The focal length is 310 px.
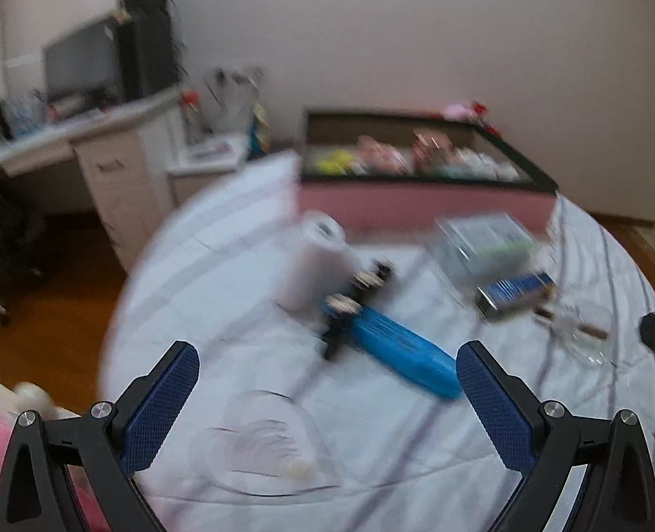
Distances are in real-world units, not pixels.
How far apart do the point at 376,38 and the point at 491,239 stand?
1268 millimetres

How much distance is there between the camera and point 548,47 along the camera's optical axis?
99.1 cm

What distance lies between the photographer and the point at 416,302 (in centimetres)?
21.3

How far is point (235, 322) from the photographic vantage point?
0.641 feet

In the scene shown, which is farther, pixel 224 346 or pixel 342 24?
pixel 342 24

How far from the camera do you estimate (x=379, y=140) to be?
43.7cm

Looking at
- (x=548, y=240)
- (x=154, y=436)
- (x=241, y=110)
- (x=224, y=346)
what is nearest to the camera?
(x=154, y=436)

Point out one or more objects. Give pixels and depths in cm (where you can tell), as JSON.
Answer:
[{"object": "blue-and-gold box", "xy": [514, 295], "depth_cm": 20.1}, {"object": "black clip strip", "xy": [358, 300], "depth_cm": 19.2}, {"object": "clear plastic box", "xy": [484, 245]}, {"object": "round striped table", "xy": [232, 245], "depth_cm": 25.8}, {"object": "white roll", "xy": [315, 265], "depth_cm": 18.8}, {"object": "monitor", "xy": [80, 68]}]

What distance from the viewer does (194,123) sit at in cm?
115.4

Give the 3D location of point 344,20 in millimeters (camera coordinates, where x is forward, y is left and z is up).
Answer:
(1006, -75, 1026)

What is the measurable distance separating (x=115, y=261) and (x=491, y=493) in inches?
65.01

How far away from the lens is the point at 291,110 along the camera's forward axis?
1.27 meters

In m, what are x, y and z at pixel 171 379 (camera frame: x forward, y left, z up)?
(0.087, 0.050, -0.037)

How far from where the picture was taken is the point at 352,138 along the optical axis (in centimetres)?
43.4

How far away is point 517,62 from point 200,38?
1511 mm

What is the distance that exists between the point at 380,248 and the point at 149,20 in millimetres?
1220

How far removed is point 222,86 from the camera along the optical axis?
3.797 ft

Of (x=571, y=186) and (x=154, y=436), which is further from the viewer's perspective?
(x=571, y=186)
